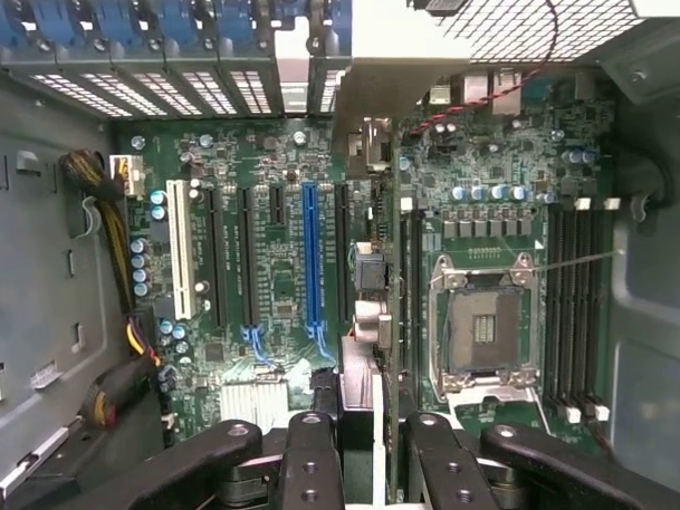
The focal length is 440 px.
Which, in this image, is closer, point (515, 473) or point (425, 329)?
point (515, 473)

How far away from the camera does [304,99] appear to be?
0.775 ft

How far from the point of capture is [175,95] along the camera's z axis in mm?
215

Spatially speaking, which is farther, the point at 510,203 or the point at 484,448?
the point at 510,203

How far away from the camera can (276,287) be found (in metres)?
0.286

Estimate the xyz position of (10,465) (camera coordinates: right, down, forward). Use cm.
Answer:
(-12.9, 8.3, 16.9)

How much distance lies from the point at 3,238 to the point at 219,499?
14.6 centimetres

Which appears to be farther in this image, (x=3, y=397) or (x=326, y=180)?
(x=326, y=180)

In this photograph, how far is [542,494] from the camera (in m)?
0.093

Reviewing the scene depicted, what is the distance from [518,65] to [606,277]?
159 mm

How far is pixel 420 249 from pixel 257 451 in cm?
20.6

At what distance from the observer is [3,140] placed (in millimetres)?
173

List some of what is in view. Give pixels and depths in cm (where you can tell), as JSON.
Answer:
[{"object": "processor socket", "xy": [480, 325], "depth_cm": 30.0}, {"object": "gpu", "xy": [386, 409]}]

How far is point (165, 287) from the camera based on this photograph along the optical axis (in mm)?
280

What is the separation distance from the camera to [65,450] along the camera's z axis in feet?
0.633

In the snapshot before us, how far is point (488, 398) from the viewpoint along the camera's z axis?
297 mm

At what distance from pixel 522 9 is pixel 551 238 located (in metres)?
0.164

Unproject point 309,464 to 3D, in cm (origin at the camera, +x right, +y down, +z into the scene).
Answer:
(-0.6, 4.1, 8.5)
